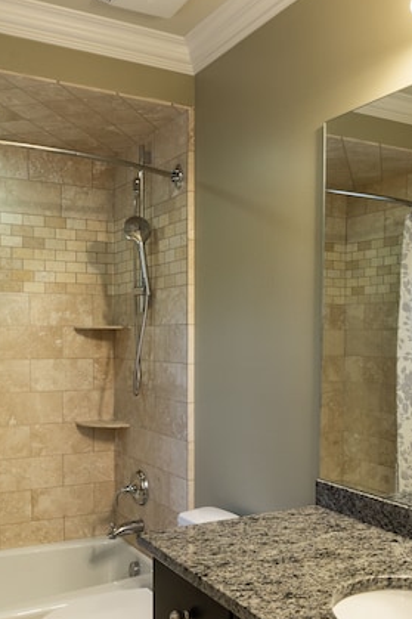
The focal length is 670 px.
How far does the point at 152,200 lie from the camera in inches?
118

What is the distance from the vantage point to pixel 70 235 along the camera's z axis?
11.1 ft

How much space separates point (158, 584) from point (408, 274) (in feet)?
3.29

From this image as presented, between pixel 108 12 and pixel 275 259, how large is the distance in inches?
40.6

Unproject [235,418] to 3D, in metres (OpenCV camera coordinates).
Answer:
(0.11, 0.39, 2.35)

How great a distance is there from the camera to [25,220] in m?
3.28

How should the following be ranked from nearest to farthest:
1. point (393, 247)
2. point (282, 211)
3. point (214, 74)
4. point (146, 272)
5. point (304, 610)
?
point (304, 610), point (393, 247), point (282, 211), point (214, 74), point (146, 272)

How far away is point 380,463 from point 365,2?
1.21 meters

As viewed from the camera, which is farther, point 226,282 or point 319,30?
point 226,282

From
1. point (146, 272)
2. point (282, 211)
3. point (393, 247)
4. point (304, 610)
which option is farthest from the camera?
point (146, 272)

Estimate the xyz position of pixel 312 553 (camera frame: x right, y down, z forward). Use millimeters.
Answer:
(243, 558, 1474)

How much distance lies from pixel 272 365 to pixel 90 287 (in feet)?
4.92

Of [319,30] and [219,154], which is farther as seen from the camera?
[219,154]

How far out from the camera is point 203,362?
258cm

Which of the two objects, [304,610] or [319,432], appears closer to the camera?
[304,610]

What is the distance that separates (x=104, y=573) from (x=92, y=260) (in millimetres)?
1546

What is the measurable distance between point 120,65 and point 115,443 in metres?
1.76

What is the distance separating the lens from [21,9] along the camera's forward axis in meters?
2.36

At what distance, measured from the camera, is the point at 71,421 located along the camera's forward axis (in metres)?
3.32

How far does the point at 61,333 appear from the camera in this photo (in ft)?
10.9

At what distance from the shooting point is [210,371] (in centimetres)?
252

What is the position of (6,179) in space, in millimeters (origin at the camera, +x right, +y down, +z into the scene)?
(-928, -589, 3242)

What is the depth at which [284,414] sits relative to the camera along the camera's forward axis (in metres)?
2.11
